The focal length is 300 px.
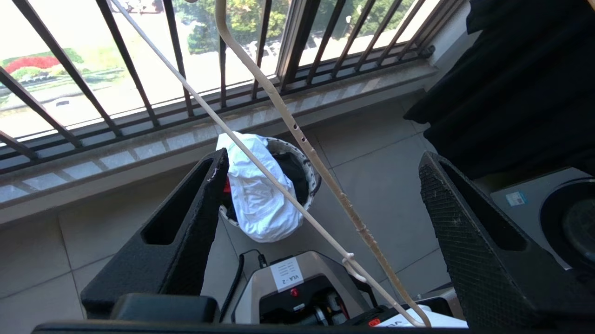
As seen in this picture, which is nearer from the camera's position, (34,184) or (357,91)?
(34,184)

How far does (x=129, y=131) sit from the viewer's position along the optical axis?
3.457ft

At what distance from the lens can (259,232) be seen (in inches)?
40.61

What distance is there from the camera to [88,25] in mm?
647

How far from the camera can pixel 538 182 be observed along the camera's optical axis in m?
1.399

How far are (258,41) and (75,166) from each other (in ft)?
2.493

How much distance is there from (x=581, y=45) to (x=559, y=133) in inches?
8.19

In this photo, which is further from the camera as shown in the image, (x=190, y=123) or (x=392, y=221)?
(x=392, y=221)

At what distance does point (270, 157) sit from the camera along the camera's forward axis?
102.0 cm

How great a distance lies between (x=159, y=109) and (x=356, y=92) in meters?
0.850

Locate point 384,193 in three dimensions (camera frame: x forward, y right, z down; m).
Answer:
(1.574, 0.448, 0.118)

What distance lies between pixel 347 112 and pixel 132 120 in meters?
1.019

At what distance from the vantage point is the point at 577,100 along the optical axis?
0.681 m

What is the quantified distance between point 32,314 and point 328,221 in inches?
47.24

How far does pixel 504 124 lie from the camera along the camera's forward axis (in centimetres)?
80.6

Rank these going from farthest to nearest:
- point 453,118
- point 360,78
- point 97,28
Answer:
point 360,78 → point 453,118 → point 97,28

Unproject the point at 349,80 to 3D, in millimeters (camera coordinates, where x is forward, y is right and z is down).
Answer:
(1425, 244, -426)

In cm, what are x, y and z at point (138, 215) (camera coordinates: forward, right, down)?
(127.3, -67.4, 18.7)

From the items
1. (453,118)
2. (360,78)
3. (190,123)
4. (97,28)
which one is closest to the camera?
(97,28)

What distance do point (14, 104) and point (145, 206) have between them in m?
0.611

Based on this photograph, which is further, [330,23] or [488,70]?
[330,23]

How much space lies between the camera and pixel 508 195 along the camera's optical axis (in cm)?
156.8

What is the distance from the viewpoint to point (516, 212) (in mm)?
1555
